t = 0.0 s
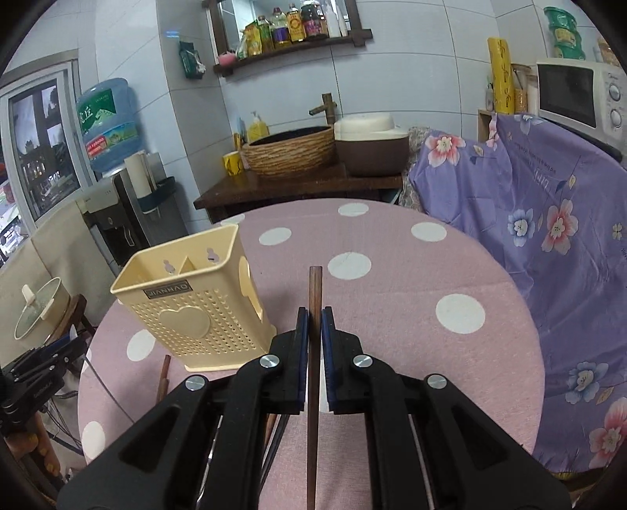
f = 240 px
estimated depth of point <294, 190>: 0.780 m
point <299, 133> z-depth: 1.023 m
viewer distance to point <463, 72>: 0.731 m
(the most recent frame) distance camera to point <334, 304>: 0.330 m
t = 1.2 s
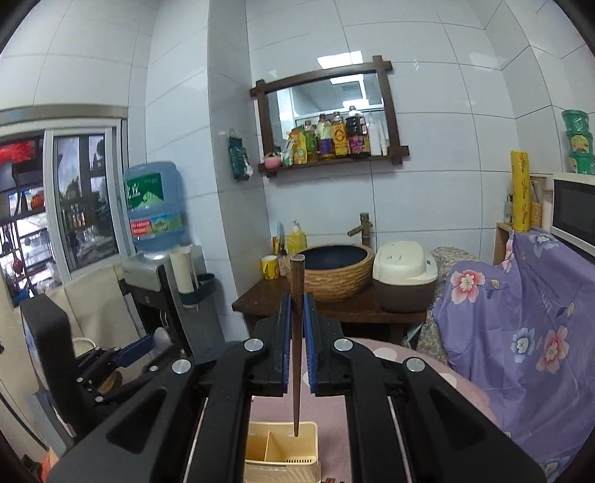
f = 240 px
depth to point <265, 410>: 0.426 m
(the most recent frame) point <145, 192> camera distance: 0.795 m
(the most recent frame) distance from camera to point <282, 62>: 1.050 m
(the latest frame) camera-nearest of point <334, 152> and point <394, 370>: point <394, 370>
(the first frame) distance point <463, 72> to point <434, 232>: 0.998 m
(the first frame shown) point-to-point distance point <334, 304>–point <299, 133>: 0.939 m
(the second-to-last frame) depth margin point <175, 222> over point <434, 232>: 0.557 m
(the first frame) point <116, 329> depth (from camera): 0.344 m
